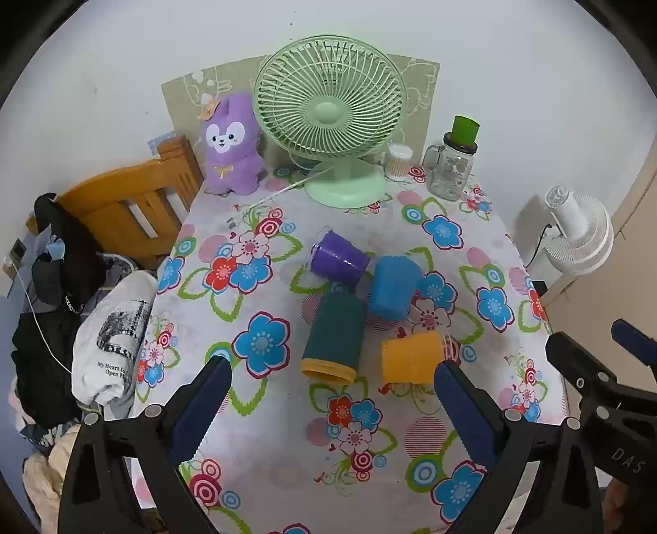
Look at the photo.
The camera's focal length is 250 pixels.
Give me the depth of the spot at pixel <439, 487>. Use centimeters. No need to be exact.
Roughly 23 centimeters from the viewpoint.
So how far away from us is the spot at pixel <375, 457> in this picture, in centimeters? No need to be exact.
About 26 centimeters from the camera.
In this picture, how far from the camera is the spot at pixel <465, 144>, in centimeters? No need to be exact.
It's about 39 centimeters away.
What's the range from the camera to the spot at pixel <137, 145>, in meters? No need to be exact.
Approximately 0.44 meters.
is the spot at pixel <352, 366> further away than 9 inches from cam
yes
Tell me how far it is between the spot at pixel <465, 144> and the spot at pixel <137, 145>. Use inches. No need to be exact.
Looks like 31 inches.
